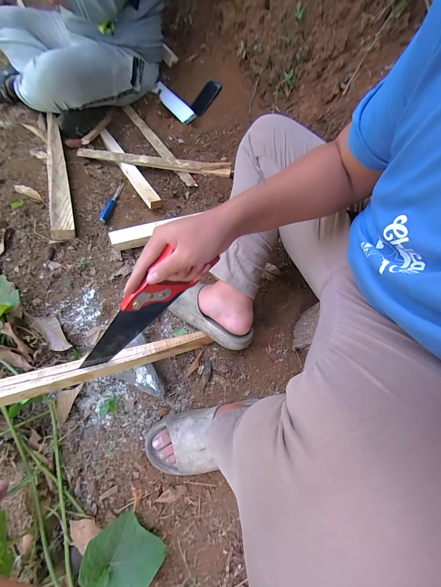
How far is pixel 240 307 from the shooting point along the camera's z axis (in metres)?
0.55

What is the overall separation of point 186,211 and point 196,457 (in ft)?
2.46

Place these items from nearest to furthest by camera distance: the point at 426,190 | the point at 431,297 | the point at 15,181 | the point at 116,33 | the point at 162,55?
the point at 431,297 → the point at 426,190 → the point at 15,181 → the point at 116,33 → the point at 162,55

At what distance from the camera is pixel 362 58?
76.2cm

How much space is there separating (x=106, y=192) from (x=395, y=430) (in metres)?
0.99

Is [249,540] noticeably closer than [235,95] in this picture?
Yes

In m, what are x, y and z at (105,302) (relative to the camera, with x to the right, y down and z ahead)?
(-0.321, 0.024, 0.674)

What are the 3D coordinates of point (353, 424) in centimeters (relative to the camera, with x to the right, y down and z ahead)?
(7.7, 7.6, 14.0)

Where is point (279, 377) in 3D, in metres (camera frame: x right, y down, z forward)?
(0.151, 0.216, 0.617)

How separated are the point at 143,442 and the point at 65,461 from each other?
201mm

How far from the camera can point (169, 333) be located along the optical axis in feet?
2.15

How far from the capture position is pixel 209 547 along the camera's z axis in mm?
501

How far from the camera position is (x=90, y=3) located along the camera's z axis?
2.978 feet

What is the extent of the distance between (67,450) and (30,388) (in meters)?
0.24

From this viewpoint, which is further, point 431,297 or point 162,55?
point 162,55

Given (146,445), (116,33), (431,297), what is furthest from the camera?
(116,33)

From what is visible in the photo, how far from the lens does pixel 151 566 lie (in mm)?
461

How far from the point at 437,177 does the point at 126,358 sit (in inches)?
21.67

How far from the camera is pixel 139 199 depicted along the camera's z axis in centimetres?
88.1

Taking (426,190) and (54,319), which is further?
(54,319)

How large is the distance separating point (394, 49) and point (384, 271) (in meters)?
0.95

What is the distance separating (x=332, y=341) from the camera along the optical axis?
292mm

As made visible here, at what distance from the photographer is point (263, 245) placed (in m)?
0.56
